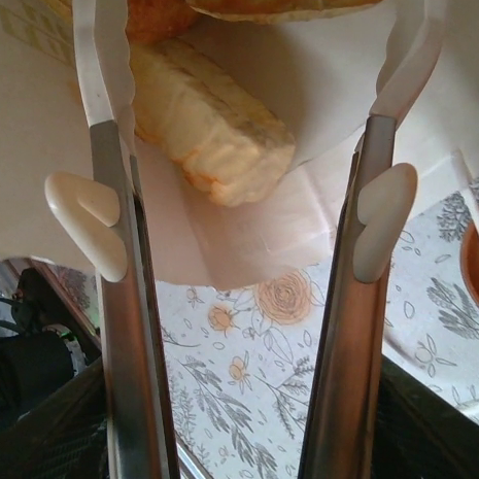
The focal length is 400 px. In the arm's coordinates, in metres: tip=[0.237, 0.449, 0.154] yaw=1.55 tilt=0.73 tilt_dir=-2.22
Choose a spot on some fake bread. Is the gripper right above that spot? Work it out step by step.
Fake bread: at (231, 146)
Spot straight below the gripper: (239, 369)
Gap right in the picture ≈ -0.050 m
Gap up in the picture ≈ 0.065 m
Picture right, in the arm's axes = (cos(yaw), sin(yaw)) = (cos(1.55), sin(1.55)) = (0.021, 1.000)
Picture up, in the arm's axes = (-sin(yaw), cos(yaw)) = (-1.000, 0.021)
Move = gap right · picture right + gap up · picture up = -0.050 · (0.021, 1.000) + 0.065 · (-1.000, 0.021) = (-0.066, -0.049) m
Goal = tip + move = (0.237, 0.449) + (-0.066, -0.049) = (0.171, 0.400) m
Distance to move = √((-0.066)² + (-0.049)²) = 0.082 m
Lined up (within 0.02 m)? 0.082 ≥ 0.02, so no
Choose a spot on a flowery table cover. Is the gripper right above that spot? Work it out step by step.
Flowery table cover: at (240, 345)
Spot straight below the gripper: (239, 369)
Gap right in the picture ≈ -0.102 m
Gap up in the picture ≈ -0.055 m (as if seen from straight overhead; perspective puts the point's pixel above the landing spot)
Picture right, in the arm's axes = (cos(yaw), sin(yaw)) = (cos(1.55), sin(1.55)) = (0.021, 1.000)
Picture up, in the arm's axes = (-sin(yaw), cos(yaw)) = (-1.000, 0.021)
Move = gap right · picture right + gap up · picture up = -0.102 · (0.021, 1.000) + (-0.055) · (-1.000, 0.021) = (0.053, -0.103) m
Goal = tip + move = (0.237, 0.449) + (0.053, -0.103) = (0.290, 0.346) m
Distance to move = √(0.053² + (-0.103)²) = 0.116 m
Lined up (within 0.02 m)? 0.116 ≥ 0.02, so no
